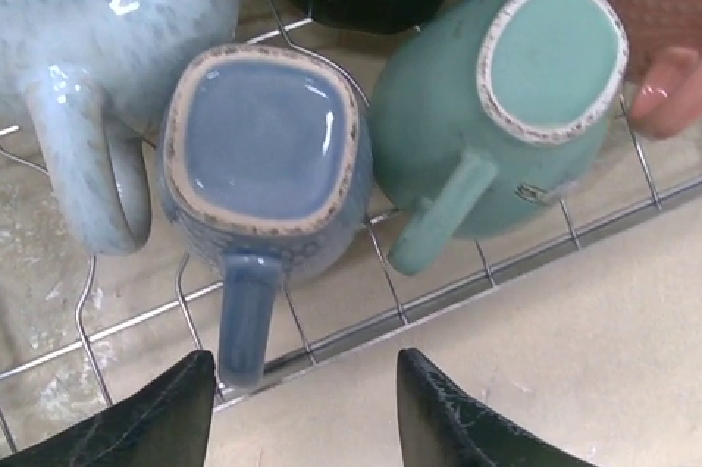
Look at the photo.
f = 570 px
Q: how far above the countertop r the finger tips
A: 11.1 cm
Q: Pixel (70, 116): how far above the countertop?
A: 11.5 cm
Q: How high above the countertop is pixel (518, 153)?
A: 10.2 cm
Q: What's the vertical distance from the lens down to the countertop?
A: 26.0 cm
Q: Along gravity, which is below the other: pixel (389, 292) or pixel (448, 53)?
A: Pixel (389, 292)
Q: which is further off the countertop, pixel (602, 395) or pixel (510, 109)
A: Pixel (510, 109)
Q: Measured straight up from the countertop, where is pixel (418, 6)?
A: 6.4 cm
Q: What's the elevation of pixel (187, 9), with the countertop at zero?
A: 11.5 cm
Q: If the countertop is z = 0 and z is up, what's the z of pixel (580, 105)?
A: 10.9 cm
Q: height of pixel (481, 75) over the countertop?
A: 10.9 cm
